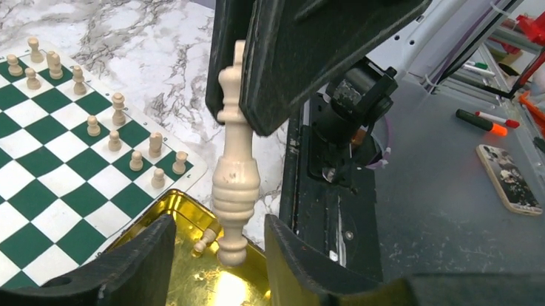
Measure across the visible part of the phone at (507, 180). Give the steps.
True span ≈ 15.3 cm
Edge pixels: (487, 145), (527, 214)
Span in pixels = √((527 - 487)² + (214 - 145)²) = 80 px
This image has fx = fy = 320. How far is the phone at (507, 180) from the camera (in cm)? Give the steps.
Depth = focal length × true span / span in pixels = 320 × 15.3 / 80 = 61.2 cm
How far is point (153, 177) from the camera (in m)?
0.395
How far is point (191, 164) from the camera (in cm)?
43.4
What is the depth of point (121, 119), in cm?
43.3
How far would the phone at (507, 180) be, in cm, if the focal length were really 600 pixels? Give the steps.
Depth = focal length × true span / span in pixels = 600 × 15.3 / 80 = 114.8 cm
